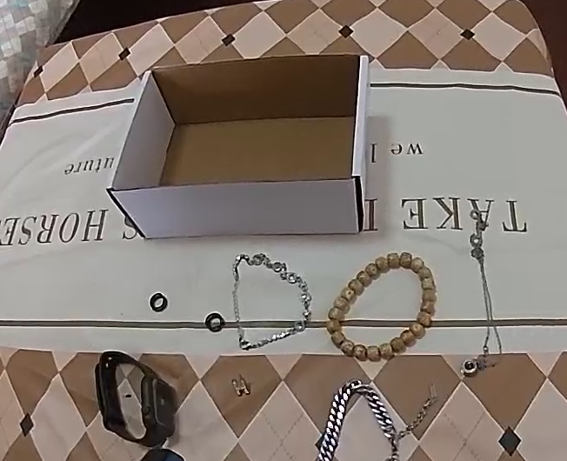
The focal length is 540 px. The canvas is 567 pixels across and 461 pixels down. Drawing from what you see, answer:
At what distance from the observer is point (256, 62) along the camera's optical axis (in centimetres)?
41.4

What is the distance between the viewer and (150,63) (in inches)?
21.16

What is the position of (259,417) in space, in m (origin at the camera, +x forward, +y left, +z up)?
(0.344, 0.019, -0.123)

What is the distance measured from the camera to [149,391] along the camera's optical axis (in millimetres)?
335

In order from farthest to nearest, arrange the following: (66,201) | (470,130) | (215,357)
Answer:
(66,201)
(470,130)
(215,357)

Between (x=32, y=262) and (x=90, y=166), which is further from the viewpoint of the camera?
(x=90, y=166)

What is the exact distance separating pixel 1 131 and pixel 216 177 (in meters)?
0.364

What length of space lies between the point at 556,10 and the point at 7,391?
52.99 inches

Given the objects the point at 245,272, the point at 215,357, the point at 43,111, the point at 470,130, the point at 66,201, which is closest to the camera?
the point at 215,357

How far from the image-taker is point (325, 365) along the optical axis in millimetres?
353

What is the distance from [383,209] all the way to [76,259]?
0.847 feet

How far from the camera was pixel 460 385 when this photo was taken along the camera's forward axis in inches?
12.99

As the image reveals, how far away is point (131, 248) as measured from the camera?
429 mm

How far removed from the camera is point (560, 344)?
32.9 centimetres

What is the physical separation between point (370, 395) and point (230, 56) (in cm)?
35.4

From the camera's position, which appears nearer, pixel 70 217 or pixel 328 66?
pixel 328 66

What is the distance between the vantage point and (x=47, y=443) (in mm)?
361

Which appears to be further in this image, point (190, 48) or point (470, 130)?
point (190, 48)

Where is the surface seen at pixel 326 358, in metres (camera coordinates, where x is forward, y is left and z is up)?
(0.356, -0.028, -0.086)

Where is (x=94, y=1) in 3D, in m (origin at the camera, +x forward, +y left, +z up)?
(1.425, 0.589, 0.677)

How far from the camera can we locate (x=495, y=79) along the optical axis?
17.92 inches

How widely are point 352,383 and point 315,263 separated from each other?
0.093 m

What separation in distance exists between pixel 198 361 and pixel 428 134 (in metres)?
0.257
